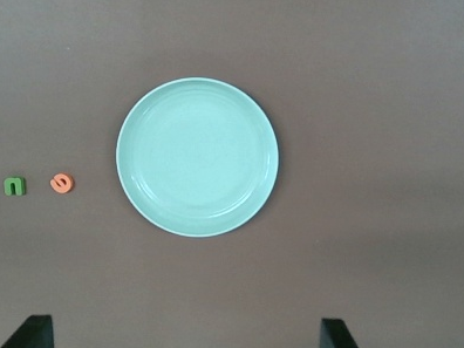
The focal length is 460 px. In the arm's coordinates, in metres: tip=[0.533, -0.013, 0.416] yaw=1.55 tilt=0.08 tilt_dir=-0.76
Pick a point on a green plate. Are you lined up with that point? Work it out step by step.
Green plate: pixel (197, 158)
Going straight down, the gripper lands at: (226, 154)
Offset right in the picture ≈ -0.036 m
Offset up in the picture ≈ -0.006 m
Picture right, in the arm's axes = (cos(yaw), sin(yaw)) = (cos(1.55), sin(1.55)) = (0.021, 1.000)
Picture up, in the arm's axes = (-sin(yaw), cos(yaw)) = (-1.000, 0.021)
Move = offset right * picture right + offset up * picture up = -0.036 * (0.021, 1.000) + (-0.006) * (-1.000, 0.021) = (0.005, -0.036) m
New position = tip + move = (0.533, -0.013) + (0.005, -0.036) = (0.538, -0.049) m
Distance to move = sqrt(0.005^2 + (-0.036)^2) = 0.036 m
Lined up (within 0.02 m)? 0.036 >= 0.02, so no
